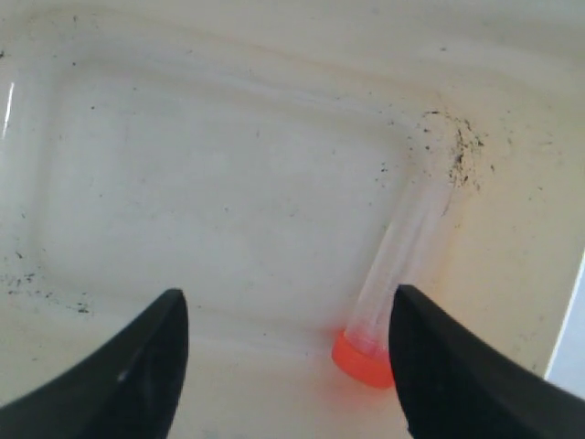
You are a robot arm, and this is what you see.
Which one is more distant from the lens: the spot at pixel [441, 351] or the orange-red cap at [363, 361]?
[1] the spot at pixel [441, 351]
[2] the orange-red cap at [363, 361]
[2]
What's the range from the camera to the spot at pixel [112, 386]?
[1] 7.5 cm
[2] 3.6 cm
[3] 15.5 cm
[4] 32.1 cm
[1]
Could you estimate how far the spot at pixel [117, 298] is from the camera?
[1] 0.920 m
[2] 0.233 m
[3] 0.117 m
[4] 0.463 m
[2]
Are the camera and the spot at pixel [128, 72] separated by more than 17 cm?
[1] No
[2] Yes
[2]
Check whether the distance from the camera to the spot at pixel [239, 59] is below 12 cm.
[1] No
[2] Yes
[1]
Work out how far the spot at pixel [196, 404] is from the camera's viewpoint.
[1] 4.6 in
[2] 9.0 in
[2]
